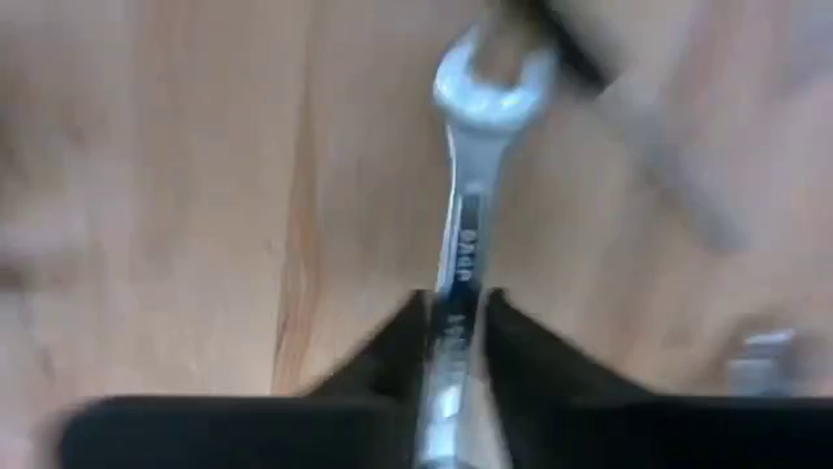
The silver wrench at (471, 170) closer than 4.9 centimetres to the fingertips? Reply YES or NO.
YES
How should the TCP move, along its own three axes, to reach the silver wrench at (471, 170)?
0.3 centimetres right, 3.6 centimetres up, 0.6 centimetres forward
